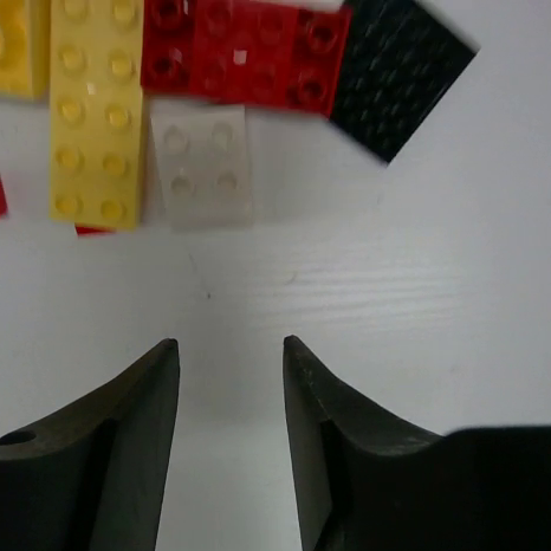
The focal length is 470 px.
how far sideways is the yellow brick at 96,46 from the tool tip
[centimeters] 4 cm to the left
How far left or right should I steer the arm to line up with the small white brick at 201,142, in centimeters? 1 cm to the left
